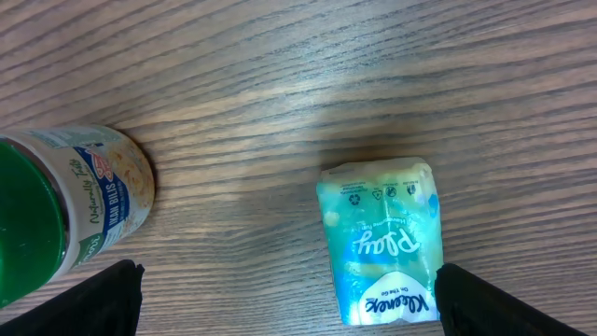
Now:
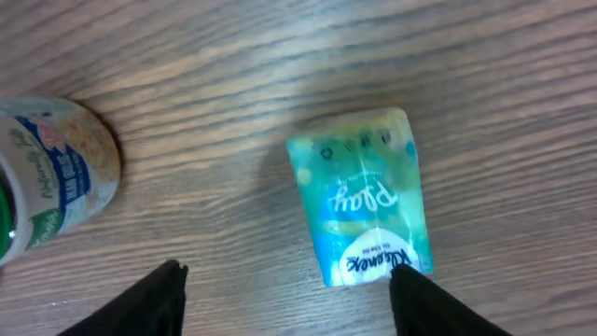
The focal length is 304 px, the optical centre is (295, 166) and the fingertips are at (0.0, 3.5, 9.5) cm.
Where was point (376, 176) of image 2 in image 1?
[399, 224]
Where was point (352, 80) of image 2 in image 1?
[379, 130]
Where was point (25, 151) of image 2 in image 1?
[82, 180]
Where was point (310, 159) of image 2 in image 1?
[338, 203]
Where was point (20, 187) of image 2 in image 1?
[74, 212]
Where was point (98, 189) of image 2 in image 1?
[134, 214]
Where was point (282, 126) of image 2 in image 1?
[310, 167]
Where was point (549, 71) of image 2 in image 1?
[565, 134]
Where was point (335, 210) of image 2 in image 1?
[358, 252]
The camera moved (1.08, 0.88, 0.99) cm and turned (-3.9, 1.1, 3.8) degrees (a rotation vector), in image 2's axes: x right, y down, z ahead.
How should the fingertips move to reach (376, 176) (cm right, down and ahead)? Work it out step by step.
Same point in image 1: (399, 224)
Lens distortion: small
Corrected for the turn = (399, 224) rotated by (3.9, -1.1, -3.8) degrees = (394, 196)
Shift in y = 196 - 176 = 20 px
Pixels from centre = 196 - 166 = 30 px
Depth = (focal length * move down - pixels from centre * move ahead) / shift = (304 * 0.88 - 30 * 0.99) / 20 = (267.52 - 29.7) / 20 = 237.82 / 20 = 11.9 cm
Right of the camera = (x - centre x) * depth / focal length = (376 - 295) * 11.9 / 304 = 3.2 cm
Down from the camera = (y - centre y) * depth / focal length = (176 - 166) * 11.9 / 304 = 0.4 cm
Offset = (right, down, depth) - fingertips = (3.2, 0.4, 11.9) - (0.0, 3.5, 9.5) = (3.2, -3.1, 2.4) cm
Would the fingertips close on that exact spot? no
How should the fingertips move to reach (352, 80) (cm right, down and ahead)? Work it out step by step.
Same point in image 1: (379, 130)
Lens distortion: small
Corrected for the turn = (379, 130) rotated by (3.9, -1.1, -3.8) degrees = (370, 104)
Shift in y = 104 - 80 = 24 px
Pixels from centre = 104 - 166 = -62 px
Depth = (focal length * move down - pixels from centre * move ahead) / shift = (304 * 0.88 - (-62) * 0.99) / 24 = (267.52 - (-61.38)) / 24 = 328.9 / 24 = 13.7 cm
Right of the camera = (x - centre x) * depth / focal length = (352 - 295) * 13.7 / 304 = 2.6 cm
Down from the camera = (y - centre y) * depth / focal length = (80 - 166) * 13.7 / 304 = -3.9 cm
Offset = (right, down, depth) - fingertips = (2.6, -3.9, 13.7) - (0.0, 3.5, 9.5) = (2.6, -7.4, 4.2) cm
Would the fingertips close on that exact spot? no
